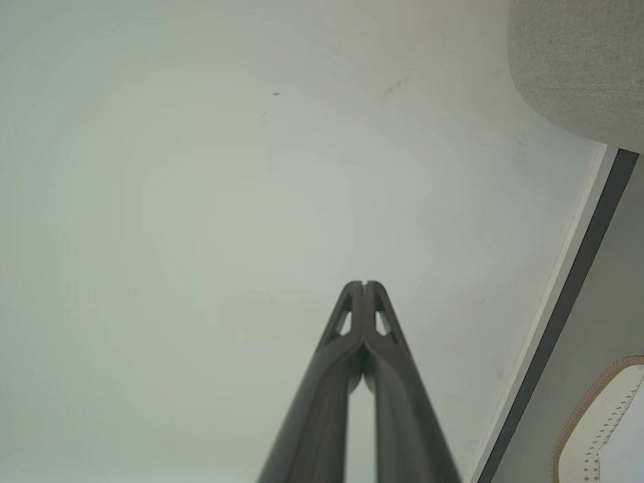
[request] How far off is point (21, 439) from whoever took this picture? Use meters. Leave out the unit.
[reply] 0.830
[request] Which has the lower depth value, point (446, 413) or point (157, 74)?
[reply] point (157, 74)
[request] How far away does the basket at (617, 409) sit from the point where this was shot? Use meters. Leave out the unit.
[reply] 0.389
